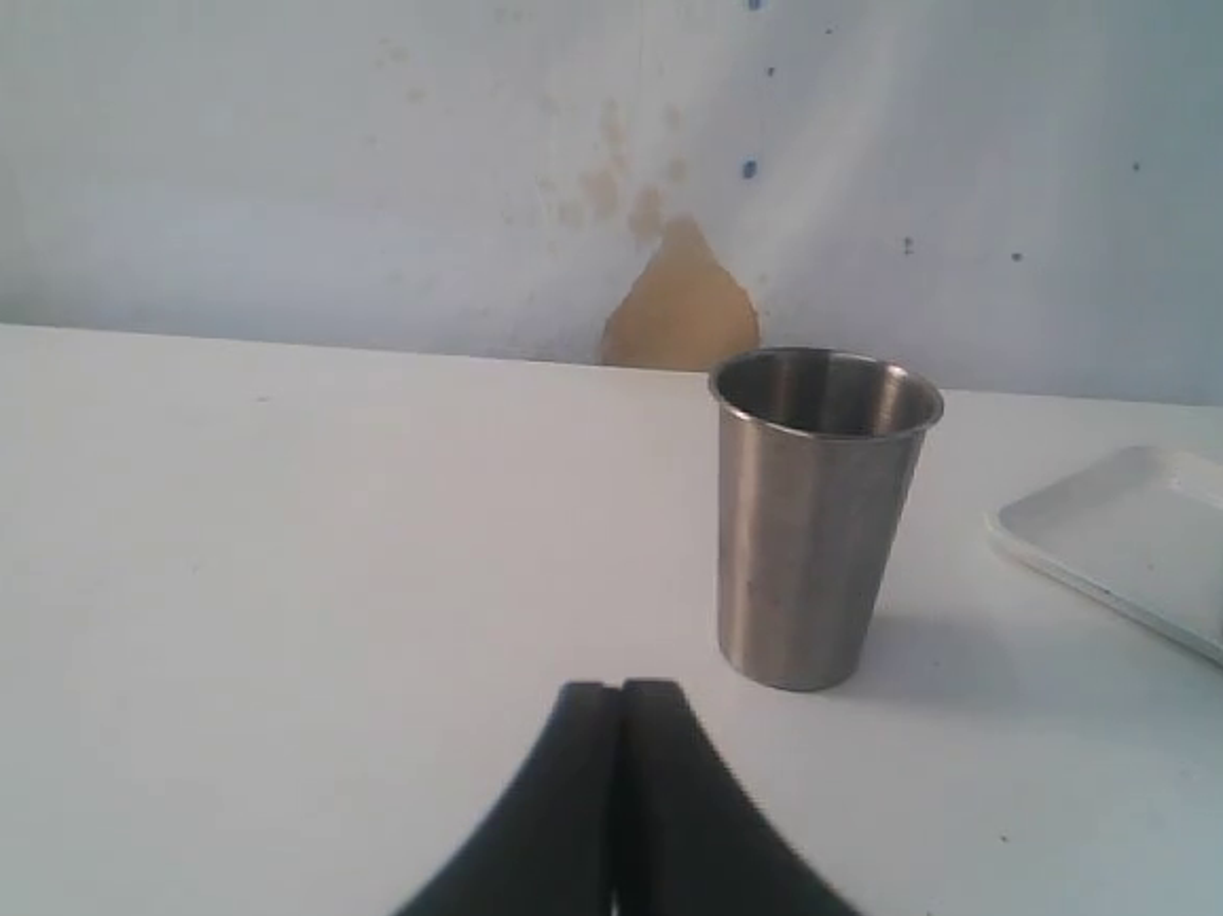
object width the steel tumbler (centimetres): 7
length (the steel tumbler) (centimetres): 14
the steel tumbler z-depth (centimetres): 37
